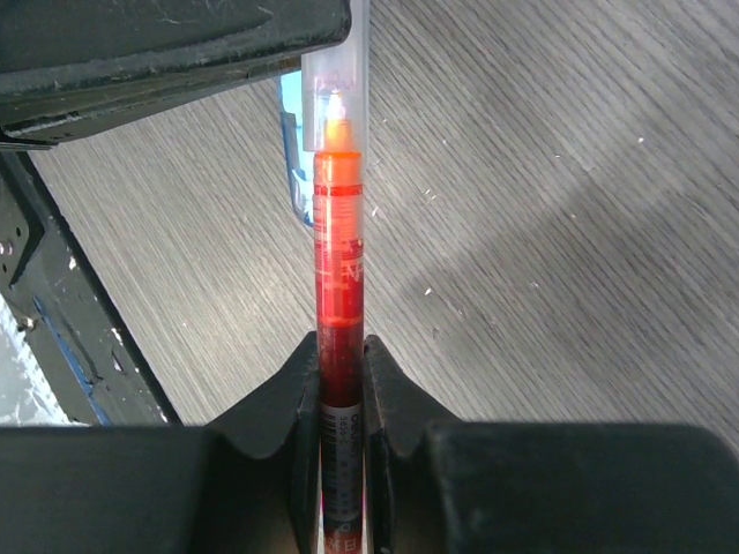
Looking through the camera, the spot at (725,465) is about 3.3 centimetres away.
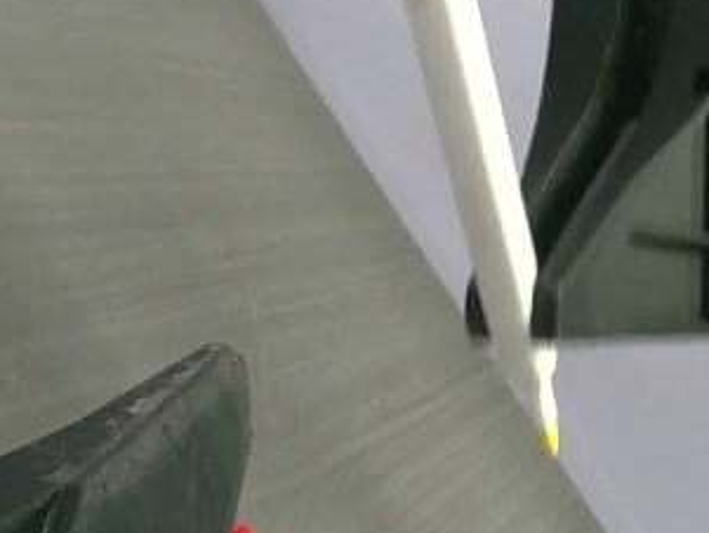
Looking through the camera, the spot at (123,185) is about 55.3 centimetres away.
